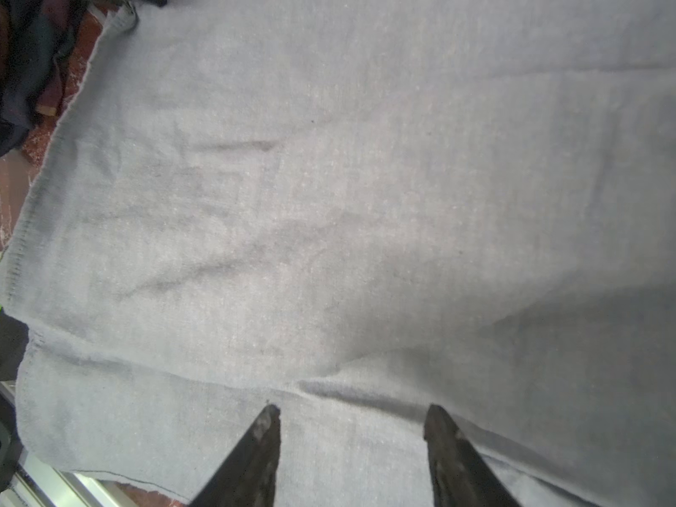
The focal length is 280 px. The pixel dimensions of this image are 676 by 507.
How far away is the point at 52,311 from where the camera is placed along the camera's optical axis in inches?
8.35

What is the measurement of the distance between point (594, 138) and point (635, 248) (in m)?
0.05

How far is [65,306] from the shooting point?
21.1cm

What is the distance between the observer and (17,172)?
256 millimetres

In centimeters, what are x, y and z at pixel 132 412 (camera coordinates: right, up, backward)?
(-13.8, -10.0, -19.7)

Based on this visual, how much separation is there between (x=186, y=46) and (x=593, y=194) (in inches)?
9.89

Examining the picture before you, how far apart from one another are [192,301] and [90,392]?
0.350 feet

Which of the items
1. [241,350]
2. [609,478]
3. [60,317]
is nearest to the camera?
[609,478]

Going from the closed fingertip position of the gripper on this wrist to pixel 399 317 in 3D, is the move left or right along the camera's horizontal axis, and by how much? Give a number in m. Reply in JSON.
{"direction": "right", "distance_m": 0.029}

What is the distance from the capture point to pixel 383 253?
0.15 meters

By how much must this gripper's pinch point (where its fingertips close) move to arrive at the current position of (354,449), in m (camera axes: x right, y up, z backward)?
(0.006, -0.048, -0.059)

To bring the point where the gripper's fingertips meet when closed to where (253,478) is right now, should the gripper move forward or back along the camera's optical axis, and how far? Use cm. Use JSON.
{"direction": "back", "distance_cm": 2.4}

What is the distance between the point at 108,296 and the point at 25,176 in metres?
0.15

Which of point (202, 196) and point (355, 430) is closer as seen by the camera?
point (355, 430)

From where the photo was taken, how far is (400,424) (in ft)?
0.48

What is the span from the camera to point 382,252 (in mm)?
149

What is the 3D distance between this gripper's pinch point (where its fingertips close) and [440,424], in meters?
0.03

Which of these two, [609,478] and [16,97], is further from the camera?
[16,97]

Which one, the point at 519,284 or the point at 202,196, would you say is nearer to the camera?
the point at 519,284

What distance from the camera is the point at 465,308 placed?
0.14 meters

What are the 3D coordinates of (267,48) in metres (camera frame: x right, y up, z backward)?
(-0.042, 0.116, -0.176)

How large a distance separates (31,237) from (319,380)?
23.3 cm

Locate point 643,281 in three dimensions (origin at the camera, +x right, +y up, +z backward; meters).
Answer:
(0.128, -0.011, -0.114)

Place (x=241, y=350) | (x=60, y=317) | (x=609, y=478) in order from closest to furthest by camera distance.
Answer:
(x=609, y=478), (x=241, y=350), (x=60, y=317)

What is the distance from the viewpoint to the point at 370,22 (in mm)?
156

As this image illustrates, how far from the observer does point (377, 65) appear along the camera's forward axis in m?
0.15

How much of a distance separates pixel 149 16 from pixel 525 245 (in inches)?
11.21
